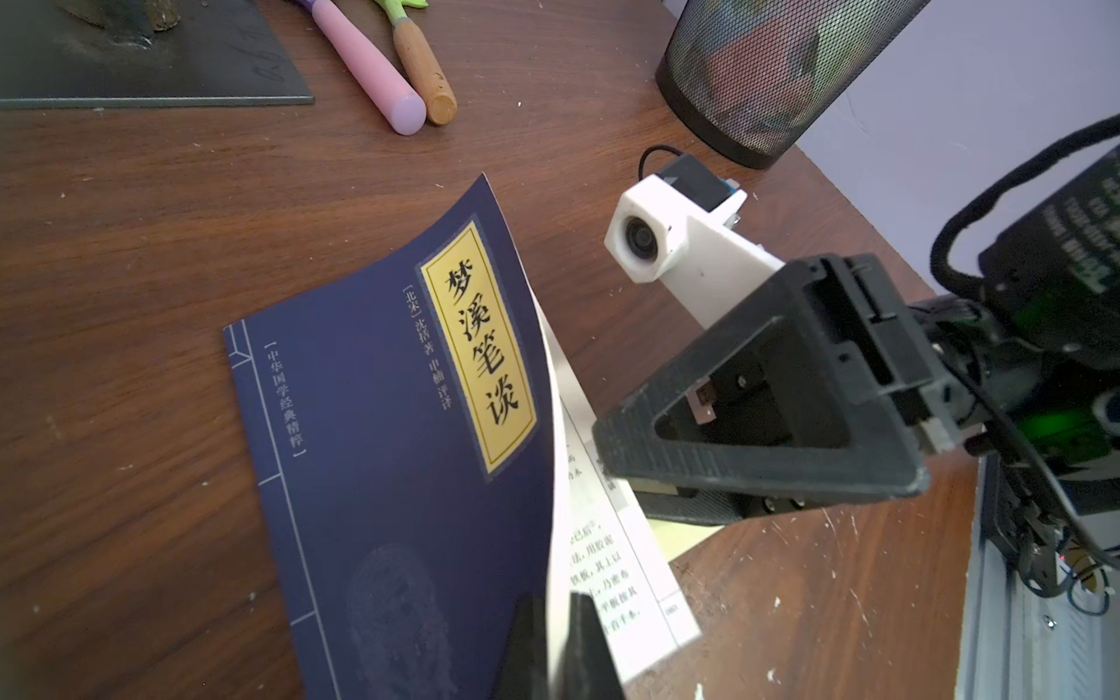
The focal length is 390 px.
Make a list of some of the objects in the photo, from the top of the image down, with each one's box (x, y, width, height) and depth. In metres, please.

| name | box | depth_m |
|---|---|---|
| black mesh basket | [656, 0, 272, 169] | 0.422 |
| wooden handle tool | [375, 0, 82, 125] | 0.270 |

